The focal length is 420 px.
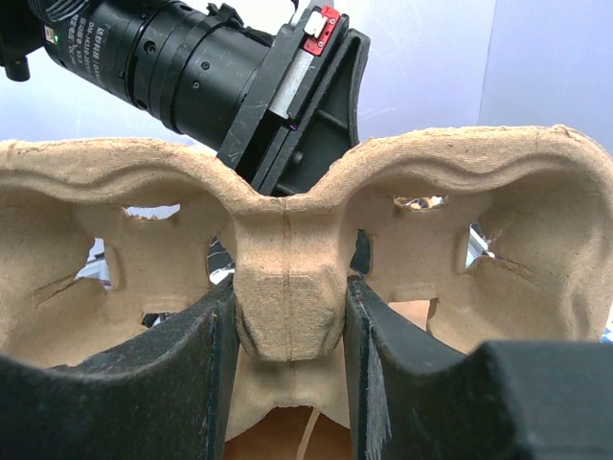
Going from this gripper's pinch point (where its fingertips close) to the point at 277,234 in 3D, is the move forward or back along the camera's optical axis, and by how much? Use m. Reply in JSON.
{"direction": "back", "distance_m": 0.031}

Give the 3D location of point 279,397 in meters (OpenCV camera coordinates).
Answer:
(-0.009, 0.055, 0.135)

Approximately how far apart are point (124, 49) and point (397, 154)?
141 mm

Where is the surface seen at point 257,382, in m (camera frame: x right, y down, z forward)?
(-0.016, 0.050, 0.135)

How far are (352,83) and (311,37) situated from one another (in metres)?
0.025

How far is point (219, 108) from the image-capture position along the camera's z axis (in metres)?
0.185

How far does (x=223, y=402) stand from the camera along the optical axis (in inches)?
4.19

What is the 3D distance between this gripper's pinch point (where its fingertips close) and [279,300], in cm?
3.0

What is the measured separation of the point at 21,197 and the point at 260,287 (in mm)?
75

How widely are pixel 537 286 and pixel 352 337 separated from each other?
7.5 centimetres

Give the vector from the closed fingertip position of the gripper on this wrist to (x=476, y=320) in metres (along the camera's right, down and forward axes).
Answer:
(0.071, 0.016, 0.009)

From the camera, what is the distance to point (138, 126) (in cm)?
64.9

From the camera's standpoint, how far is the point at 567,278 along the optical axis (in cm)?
12.9

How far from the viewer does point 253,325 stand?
12.2 centimetres

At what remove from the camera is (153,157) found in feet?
0.359

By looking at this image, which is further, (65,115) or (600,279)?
(65,115)

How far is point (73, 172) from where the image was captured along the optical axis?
11.1 cm

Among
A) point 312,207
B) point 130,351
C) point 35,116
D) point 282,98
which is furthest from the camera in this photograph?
point 35,116

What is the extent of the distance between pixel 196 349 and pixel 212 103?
0.427 feet

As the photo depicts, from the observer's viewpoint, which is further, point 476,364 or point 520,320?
point 520,320

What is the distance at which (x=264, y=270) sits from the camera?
4.62 inches

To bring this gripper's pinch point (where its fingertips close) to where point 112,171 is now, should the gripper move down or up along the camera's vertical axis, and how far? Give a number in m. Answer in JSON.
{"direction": "up", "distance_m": 0.035}

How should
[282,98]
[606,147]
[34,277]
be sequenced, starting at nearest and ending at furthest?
[34,277] → [282,98] → [606,147]

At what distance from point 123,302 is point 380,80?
2.318ft

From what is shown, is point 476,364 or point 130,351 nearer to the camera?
point 476,364

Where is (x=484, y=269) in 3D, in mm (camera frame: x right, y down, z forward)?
(67, 15, 155)

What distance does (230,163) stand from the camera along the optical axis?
176mm
